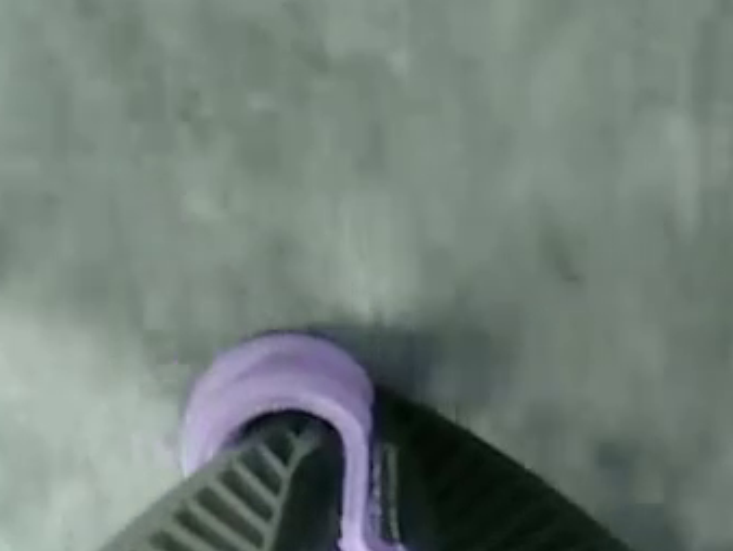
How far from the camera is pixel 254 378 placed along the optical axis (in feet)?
0.354

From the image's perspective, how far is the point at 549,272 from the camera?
108mm

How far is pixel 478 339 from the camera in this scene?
0.112 meters

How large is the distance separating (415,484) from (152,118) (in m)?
0.049

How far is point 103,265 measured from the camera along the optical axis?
4.08 inches

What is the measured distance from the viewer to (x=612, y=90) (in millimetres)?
96

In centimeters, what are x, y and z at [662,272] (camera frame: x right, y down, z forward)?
(3.3, 0.0, 10.9)

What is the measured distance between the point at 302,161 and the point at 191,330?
0.024m

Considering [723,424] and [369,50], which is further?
[723,424]

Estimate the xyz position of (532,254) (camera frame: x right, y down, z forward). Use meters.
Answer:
(0.018, -0.002, 0.107)

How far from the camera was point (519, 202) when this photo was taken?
0.337 ft

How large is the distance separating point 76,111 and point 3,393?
0.117ft

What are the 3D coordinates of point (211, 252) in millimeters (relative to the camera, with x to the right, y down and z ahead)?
(-16, -2, 104)

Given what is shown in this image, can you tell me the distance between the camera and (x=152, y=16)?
9.0 cm

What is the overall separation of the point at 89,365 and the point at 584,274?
56 millimetres

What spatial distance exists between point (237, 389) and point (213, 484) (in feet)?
0.034

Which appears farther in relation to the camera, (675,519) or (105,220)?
(675,519)

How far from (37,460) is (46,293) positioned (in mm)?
24

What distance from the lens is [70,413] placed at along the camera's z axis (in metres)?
0.114

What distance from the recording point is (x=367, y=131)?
97 mm

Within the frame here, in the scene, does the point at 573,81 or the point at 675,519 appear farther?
the point at 675,519
